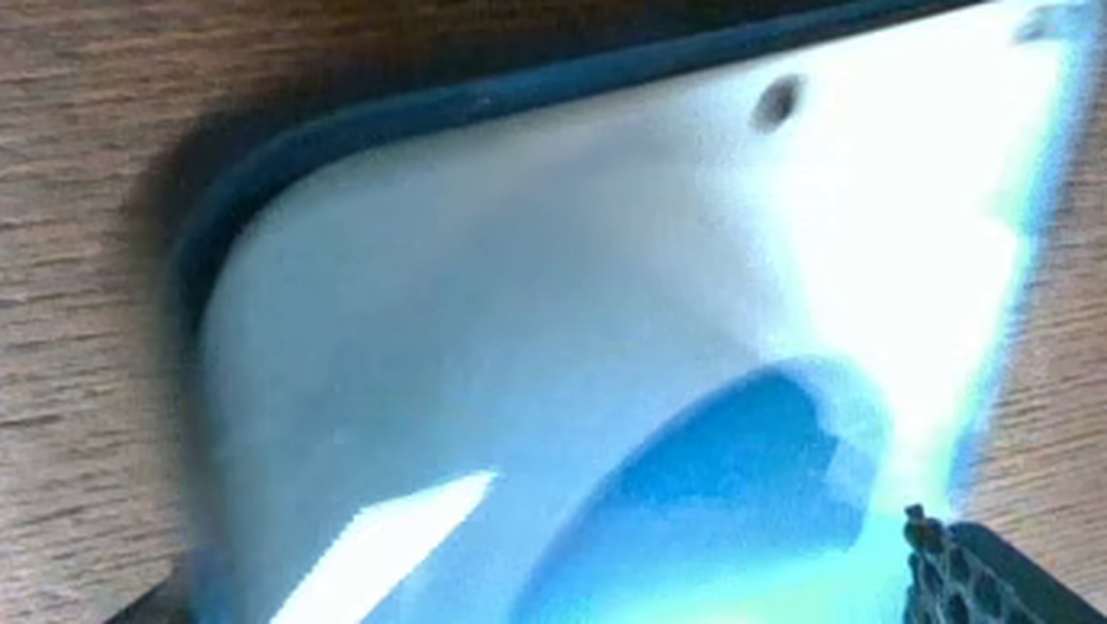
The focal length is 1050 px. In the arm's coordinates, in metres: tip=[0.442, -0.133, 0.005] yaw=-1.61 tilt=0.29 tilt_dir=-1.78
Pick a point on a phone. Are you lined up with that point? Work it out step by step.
Phone: at (596, 297)
Where the gripper would land: (628, 556)
Error right in the picture ≈ -0.002 m
Error up in the picture ≈ 0.029 m
Picture right, in the arm's axes = (cos(yaw), sin(yaw)) = (cos(-1.61), sin(-1.61)) = (-0.039, -0.999)
Picture up, in the arm's axes = (-sin(yaw), cos(yaw)) = (0.999, -0.039)
Move = error right · picture right + error up · picture up = -0.002 · (-0.039, -0.999) + 0.029 · (0.999, -0.039) = (0.029, 0.001) m
New position = tip + move = (0.442, -0.133) + (0.029, 0.001) = (0.471, -0.132) m
Distance to move = √(0.029² + 0.001²) = 0.029 m
Lined up (within 0.02 m)? 0.029 ≥ 0.02, so no
